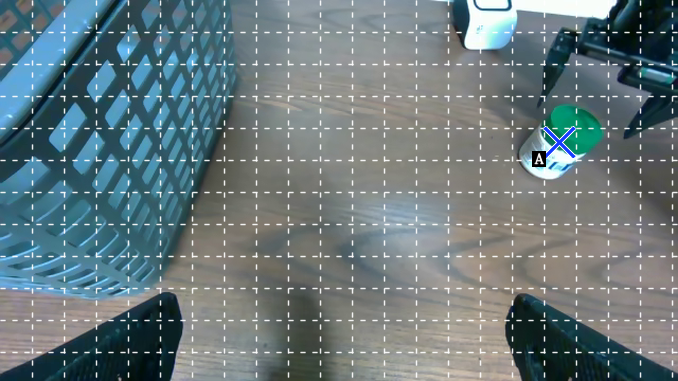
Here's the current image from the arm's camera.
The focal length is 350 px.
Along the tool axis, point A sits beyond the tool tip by 13.4 inches.
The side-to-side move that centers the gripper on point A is 10.7 inches to the right.
